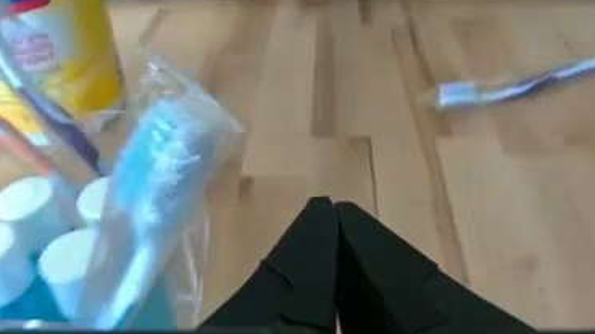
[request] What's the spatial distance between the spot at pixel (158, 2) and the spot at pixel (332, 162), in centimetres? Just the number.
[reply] 34.1
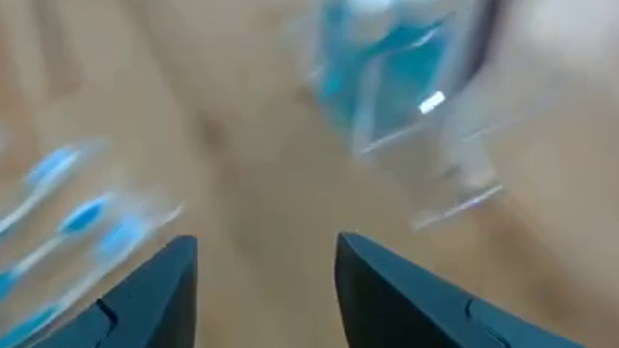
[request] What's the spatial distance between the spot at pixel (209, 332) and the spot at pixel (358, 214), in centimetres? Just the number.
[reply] 10.3
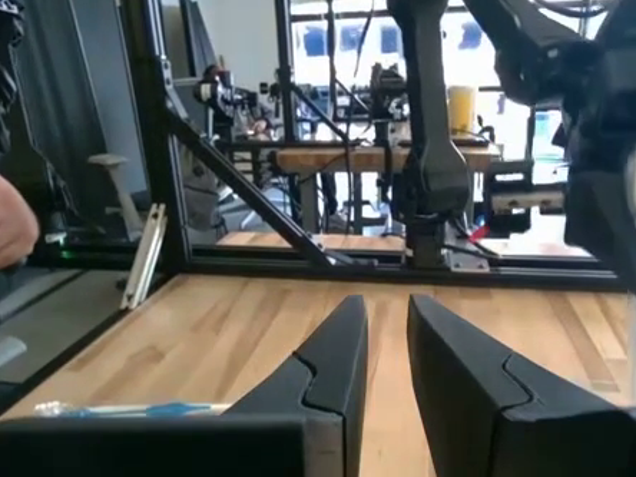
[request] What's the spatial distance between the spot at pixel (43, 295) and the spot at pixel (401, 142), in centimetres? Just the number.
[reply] 118.6
